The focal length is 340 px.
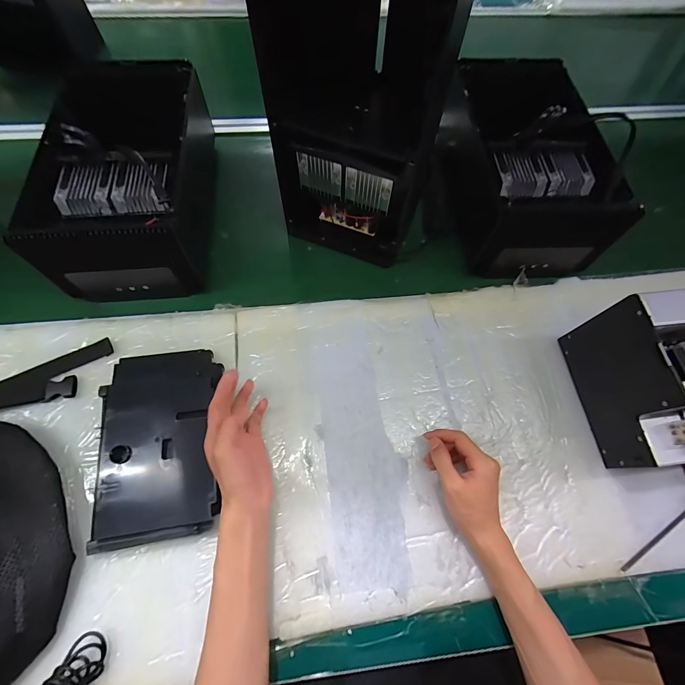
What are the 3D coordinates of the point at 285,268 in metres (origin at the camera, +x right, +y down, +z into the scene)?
(-0.094, -0.121, 0.561)

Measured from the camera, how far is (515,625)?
0.344 m

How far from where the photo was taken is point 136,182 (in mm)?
461

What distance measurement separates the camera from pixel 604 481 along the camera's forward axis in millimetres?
433

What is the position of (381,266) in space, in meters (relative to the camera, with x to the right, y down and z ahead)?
(0.063, -0.123, 0.554)

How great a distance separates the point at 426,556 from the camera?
15.56 inches

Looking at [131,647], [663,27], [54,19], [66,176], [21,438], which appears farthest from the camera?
[663,27]

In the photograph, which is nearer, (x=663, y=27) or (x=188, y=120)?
(x=188, y=120)

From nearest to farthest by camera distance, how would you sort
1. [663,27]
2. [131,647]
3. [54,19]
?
[131,647] → [54,19] → [663,27]

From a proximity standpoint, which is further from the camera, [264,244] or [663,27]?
[663,27]

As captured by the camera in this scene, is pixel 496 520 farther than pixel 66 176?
No

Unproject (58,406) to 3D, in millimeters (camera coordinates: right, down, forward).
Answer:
(-363, 82, 438)

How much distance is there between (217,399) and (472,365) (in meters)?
0.340

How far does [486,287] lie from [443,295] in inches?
2.86

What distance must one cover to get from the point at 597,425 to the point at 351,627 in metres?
0.386

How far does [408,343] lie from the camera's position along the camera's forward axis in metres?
0.493

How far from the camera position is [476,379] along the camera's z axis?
1.562 feet

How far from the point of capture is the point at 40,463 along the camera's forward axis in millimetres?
385

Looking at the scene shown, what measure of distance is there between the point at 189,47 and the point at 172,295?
1.070 m

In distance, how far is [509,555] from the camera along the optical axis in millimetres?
359

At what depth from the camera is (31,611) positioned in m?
0.343

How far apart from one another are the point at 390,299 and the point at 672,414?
0.359 meters

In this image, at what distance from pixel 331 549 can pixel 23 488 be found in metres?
0.339
